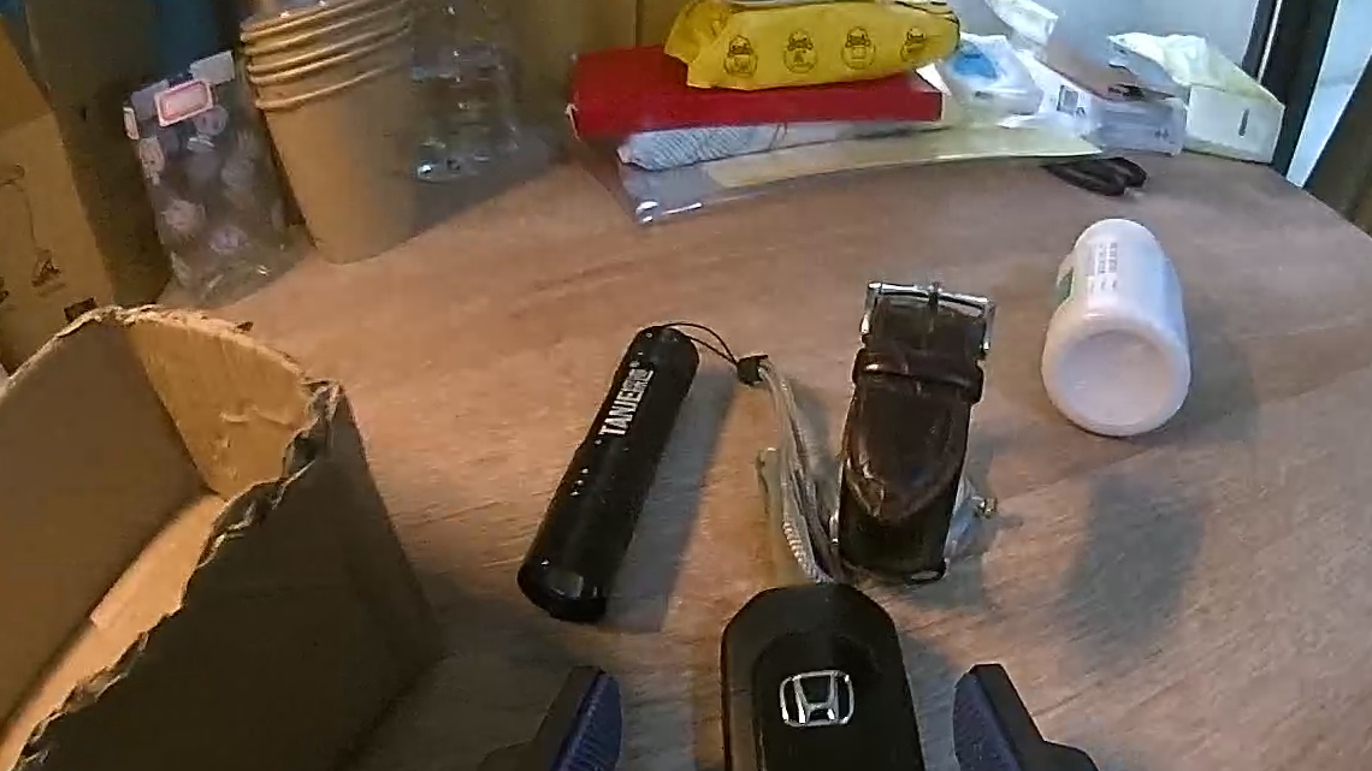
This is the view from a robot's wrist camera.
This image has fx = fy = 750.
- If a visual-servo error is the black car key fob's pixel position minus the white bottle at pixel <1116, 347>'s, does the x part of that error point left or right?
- left
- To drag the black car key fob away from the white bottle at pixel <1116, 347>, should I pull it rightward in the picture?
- no
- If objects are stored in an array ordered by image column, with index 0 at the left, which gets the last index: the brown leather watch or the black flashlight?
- the brown leather watch
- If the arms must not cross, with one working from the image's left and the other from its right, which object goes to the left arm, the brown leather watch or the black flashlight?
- the black flashlight
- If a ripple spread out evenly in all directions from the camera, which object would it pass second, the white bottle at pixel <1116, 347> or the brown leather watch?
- the white bottle
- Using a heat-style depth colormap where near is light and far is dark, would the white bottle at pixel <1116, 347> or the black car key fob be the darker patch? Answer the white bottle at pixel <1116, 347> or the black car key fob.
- the white bottle
